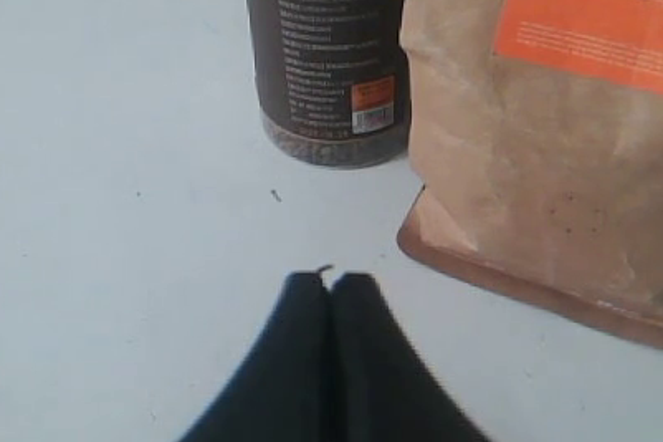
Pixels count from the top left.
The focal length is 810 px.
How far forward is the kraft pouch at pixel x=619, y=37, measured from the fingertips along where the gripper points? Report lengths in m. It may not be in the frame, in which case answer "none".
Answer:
0.108m.
